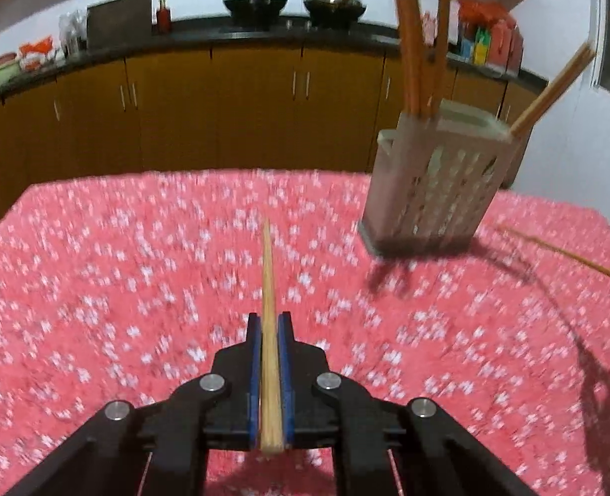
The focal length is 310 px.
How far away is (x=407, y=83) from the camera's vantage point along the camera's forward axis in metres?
0.18

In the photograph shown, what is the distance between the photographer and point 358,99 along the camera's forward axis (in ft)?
4.21

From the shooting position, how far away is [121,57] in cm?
93.9

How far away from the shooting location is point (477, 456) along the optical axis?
0.05 m

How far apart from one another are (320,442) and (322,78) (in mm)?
1376

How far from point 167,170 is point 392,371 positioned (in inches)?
56.57

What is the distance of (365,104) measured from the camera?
1307 millimetres

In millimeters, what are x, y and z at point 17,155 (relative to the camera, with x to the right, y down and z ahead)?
(-1509, -503, 1034)

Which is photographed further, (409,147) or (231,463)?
(409,147)

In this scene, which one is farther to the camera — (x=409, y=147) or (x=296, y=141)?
(x=296, y=141)

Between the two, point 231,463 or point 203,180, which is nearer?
point 231,463

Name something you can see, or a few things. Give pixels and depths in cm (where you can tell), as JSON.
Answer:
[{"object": "holder", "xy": [430, 191], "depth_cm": 25.5}, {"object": "pink flowered tabletop", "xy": [95, 311], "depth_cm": 21.1}, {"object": "pale chopstick", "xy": [268, 301]}]

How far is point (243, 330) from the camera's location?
0.22 meters

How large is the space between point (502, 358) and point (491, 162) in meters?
0.17

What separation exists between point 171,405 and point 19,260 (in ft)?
1.08

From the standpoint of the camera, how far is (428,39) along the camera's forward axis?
148.3 centimetres

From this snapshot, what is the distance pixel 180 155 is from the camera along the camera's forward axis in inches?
51.85

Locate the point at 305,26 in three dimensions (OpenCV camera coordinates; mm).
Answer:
(34, -1049, 1186)
